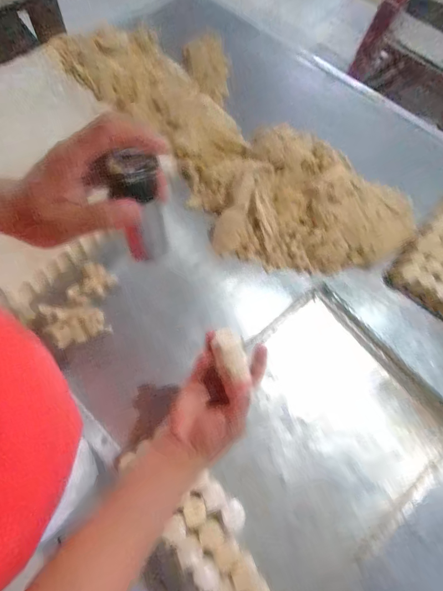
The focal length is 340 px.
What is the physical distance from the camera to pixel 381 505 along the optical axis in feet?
1.716

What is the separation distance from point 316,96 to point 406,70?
3.327 ft

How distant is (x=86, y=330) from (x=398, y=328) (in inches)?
22.56

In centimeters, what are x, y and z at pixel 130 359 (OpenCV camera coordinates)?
(-16.5, 11.4, 58.9)

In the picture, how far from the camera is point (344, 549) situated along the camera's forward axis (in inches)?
19.64

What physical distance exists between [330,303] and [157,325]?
0.326 m

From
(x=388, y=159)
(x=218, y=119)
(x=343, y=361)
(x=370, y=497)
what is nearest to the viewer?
(x=370, y=497)

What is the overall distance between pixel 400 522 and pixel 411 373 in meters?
0.234

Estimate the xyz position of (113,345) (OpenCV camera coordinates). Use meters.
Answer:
(-0.195, 0.090, 0.592)

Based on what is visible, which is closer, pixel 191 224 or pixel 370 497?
pixel 370 497

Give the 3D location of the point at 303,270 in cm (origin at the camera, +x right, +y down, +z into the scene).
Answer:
(15.6, -4.8, 66.5)

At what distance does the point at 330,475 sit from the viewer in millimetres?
538

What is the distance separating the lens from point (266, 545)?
1.668 feet

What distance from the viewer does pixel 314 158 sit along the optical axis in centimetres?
69.1

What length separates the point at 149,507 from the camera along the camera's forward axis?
373 mm

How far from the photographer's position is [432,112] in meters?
1.663

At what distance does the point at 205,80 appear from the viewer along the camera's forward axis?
2.719 feet

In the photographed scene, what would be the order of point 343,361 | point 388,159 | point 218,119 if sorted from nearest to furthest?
point 343,361 → point 218,119 → point 388,159

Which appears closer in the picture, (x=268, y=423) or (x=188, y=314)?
(x=268, y=423)

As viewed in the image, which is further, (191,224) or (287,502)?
(191,224)

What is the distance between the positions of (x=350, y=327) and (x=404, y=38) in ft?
5.491

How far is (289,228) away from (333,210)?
85 millimetres

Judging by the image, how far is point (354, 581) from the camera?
1.583ft
